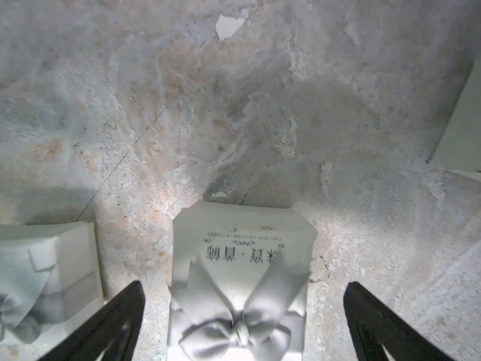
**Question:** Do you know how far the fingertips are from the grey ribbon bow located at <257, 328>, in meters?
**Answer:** 0.02

